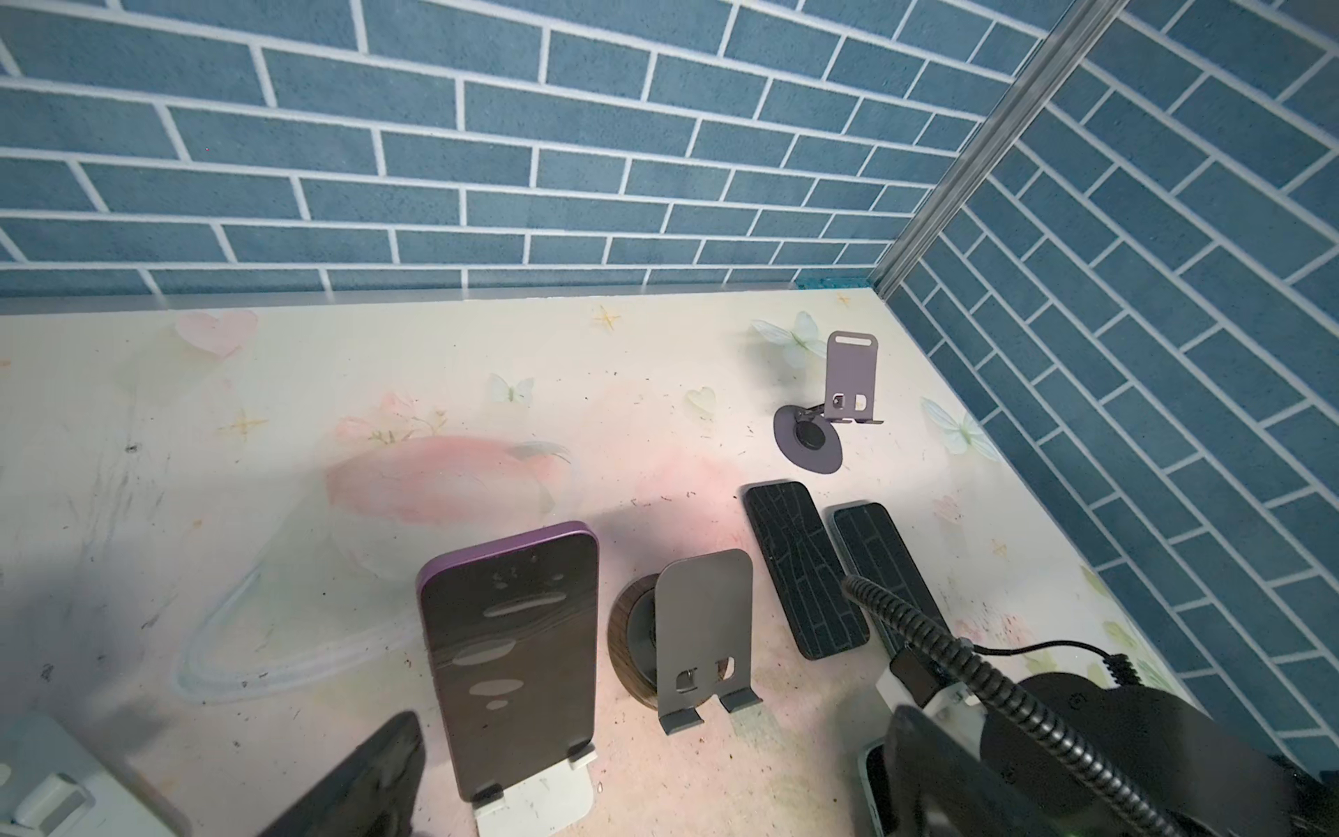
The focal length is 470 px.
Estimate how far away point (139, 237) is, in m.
0.358
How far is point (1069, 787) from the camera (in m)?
0.166
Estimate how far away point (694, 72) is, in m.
0.401
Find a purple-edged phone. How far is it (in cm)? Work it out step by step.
Pixel: (504, 594)
Edge pixels: (434, 682), (596, 644)
Size in pixels = √((596 − 434)² + (682 − 644)²) = 166 px
Physical size ≈ 7.0 cm
Depth = focal length × physical size ÷ size in pixels = 470 × 7.0 ÷ 166 = 19.8 cm
